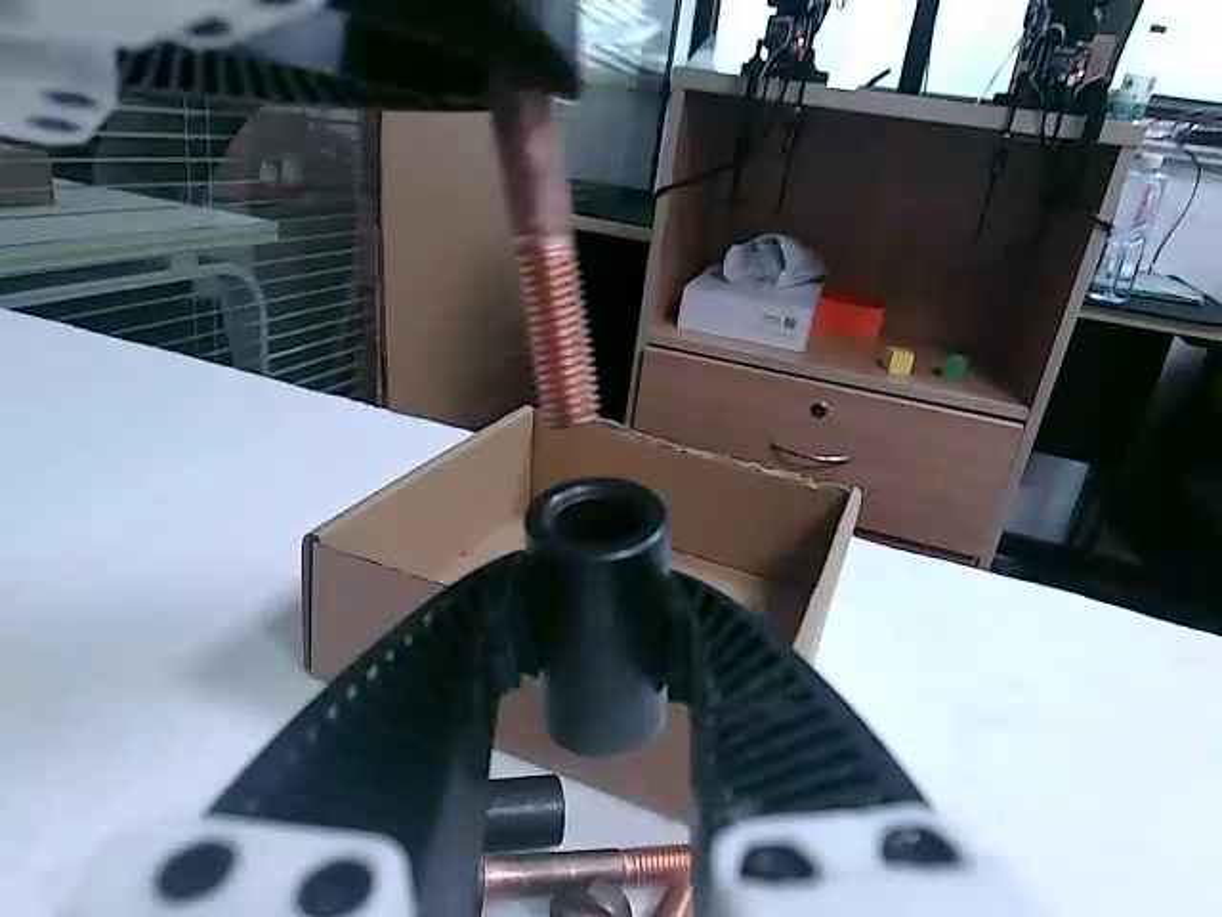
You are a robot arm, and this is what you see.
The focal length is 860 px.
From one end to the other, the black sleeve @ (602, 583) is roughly 4.3 centimetres.
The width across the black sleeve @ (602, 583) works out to 2.0 centimetres.
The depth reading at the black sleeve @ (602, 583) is 11.8 centimetres.
